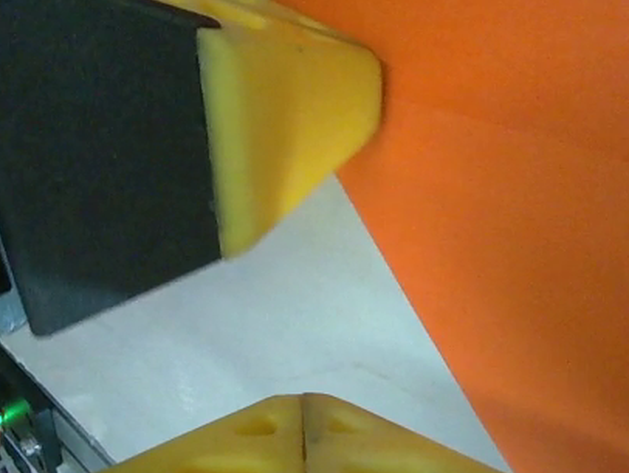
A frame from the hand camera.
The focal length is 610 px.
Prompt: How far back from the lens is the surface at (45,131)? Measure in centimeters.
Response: 8.0 cm

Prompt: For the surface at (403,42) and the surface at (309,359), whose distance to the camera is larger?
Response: the surface at (309,359)

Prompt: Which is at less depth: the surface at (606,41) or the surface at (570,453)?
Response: the surface at (606,41)

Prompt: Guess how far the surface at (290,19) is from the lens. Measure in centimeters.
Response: 10.5 cm

